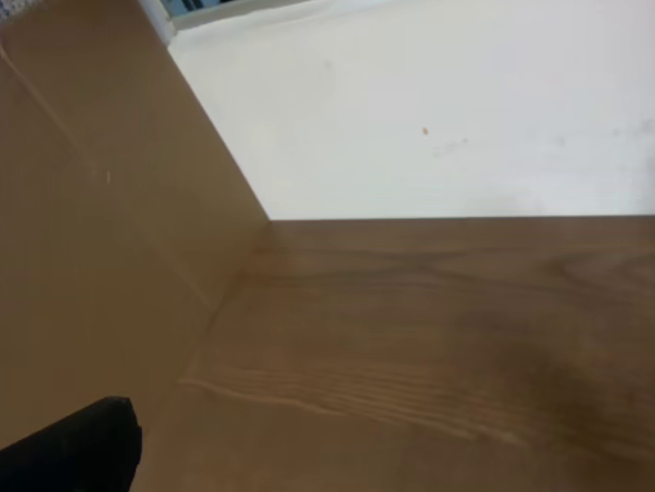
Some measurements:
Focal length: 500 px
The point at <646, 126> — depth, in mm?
Approx. 555 mm
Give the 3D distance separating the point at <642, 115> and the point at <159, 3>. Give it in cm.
Approx. 63.3 cm
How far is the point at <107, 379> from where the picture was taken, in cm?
Approx. 66.8 cm
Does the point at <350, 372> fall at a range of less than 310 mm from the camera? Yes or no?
No
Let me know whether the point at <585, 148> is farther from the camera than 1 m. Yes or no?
No
